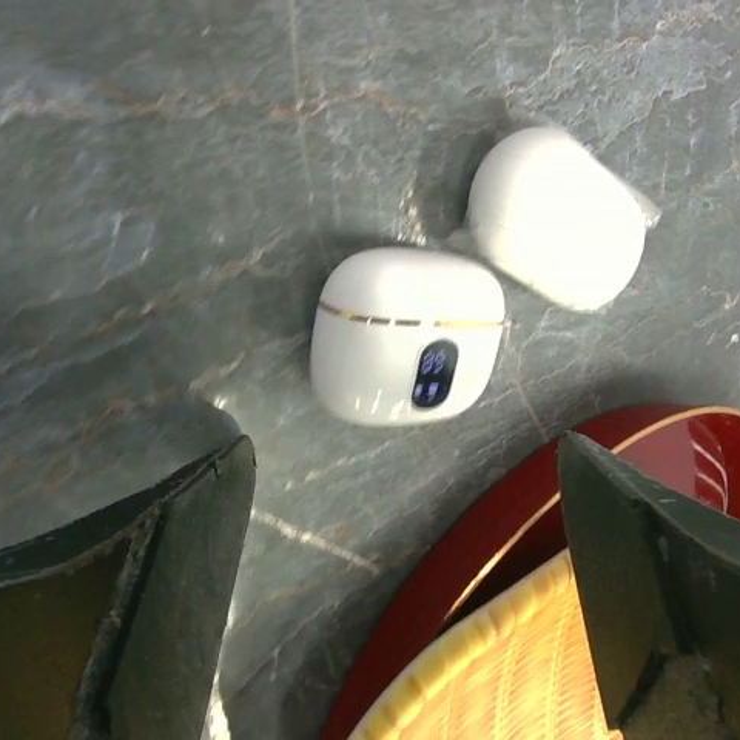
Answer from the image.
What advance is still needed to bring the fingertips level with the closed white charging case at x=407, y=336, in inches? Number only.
0.6
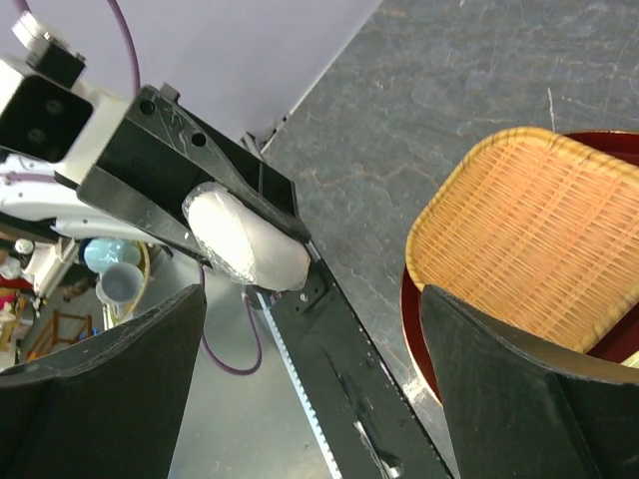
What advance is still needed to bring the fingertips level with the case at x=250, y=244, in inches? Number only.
1.0
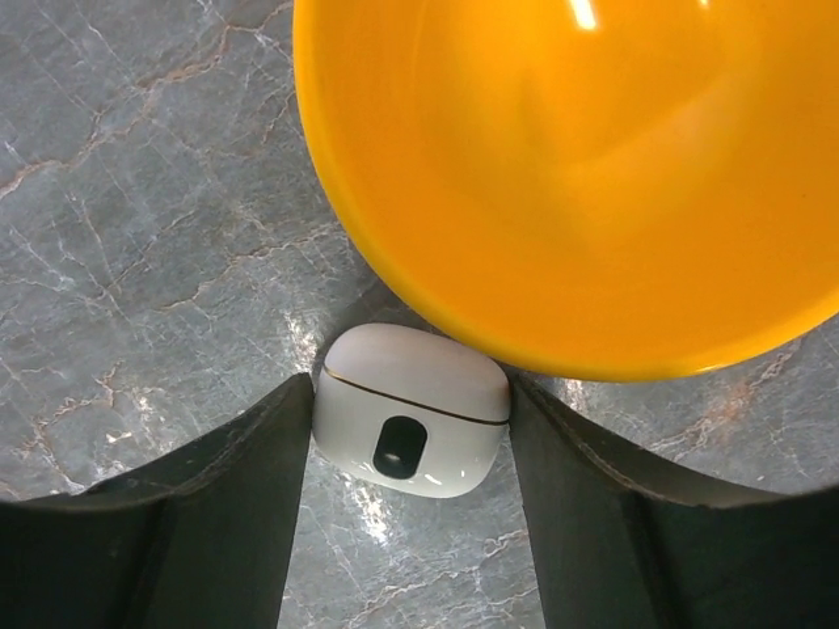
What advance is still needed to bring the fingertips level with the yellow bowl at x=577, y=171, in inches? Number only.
1.1
